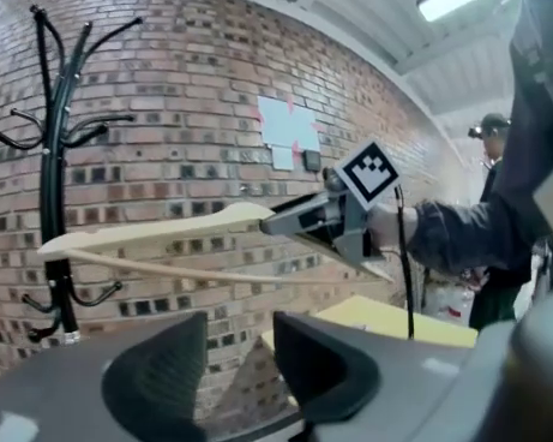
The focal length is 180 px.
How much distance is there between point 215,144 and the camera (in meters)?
0.562

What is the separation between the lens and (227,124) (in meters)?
0.584

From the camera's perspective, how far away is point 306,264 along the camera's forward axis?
0.758 meters

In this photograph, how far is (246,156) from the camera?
0.621 m

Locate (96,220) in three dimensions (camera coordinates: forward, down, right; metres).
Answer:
(0.360, -0.008, -0.511)

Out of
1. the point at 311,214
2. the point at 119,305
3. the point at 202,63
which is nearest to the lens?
the point at 311,214

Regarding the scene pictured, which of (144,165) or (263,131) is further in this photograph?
(263,131)

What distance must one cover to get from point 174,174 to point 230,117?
29.8 centimetres

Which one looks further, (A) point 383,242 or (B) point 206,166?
(B) point 206,166

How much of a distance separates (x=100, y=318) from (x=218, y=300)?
402 mm

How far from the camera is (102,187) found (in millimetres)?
370

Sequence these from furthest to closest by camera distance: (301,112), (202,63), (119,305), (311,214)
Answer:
(301,112) > (202,63) > (119,305) > (311,214)

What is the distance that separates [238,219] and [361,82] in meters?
1.479

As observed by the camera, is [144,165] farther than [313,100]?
No

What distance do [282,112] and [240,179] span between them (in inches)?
14.43

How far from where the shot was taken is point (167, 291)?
1.534 feet

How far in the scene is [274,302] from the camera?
67.3 centimetres

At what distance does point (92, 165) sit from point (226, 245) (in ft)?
1.640

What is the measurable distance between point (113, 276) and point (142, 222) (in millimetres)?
191

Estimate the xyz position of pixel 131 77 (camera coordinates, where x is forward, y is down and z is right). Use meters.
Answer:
(0.397, -0.510, -0.461)

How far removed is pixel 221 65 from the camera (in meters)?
0.572

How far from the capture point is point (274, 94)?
0.696 metres

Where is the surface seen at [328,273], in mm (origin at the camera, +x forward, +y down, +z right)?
(827, 238, 243)
